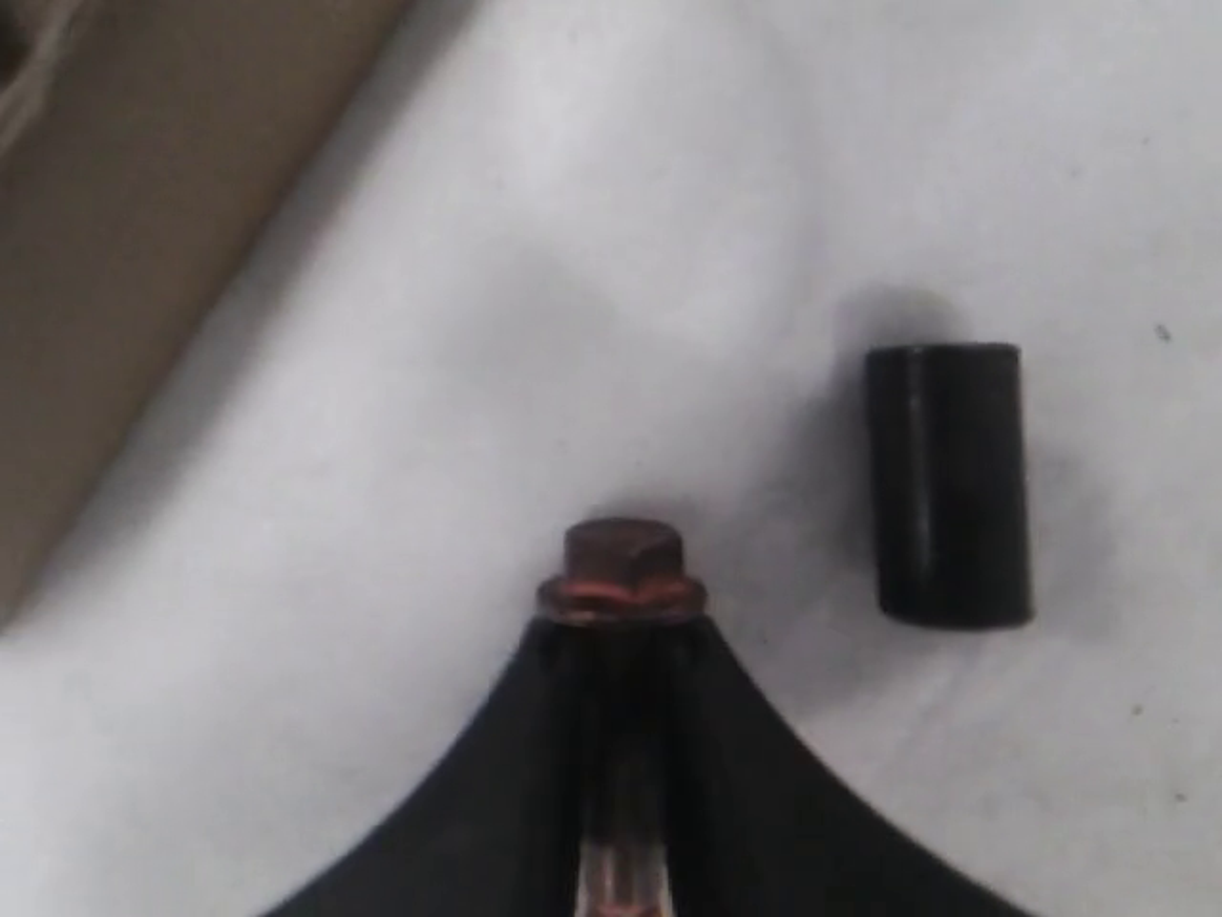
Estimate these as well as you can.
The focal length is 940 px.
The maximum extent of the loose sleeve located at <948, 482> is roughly 4 cm.
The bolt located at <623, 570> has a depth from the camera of 11 cm.
